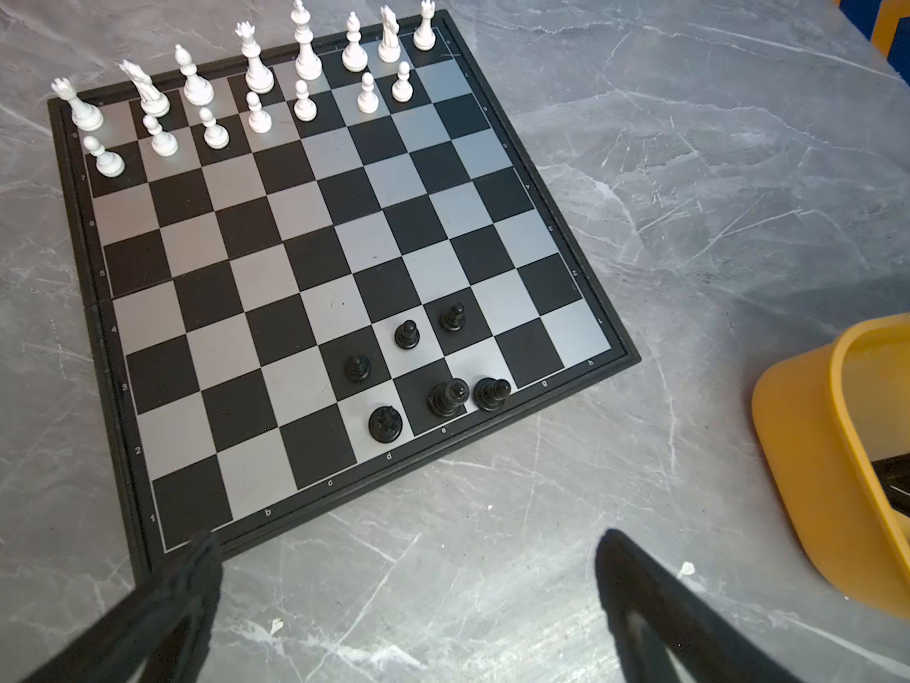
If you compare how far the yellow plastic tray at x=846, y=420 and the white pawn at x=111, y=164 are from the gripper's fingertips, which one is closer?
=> The yellow plastic tray
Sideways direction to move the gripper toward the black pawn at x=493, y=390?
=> Right
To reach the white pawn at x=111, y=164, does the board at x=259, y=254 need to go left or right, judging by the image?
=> Left
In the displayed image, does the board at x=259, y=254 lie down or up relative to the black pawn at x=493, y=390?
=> Up
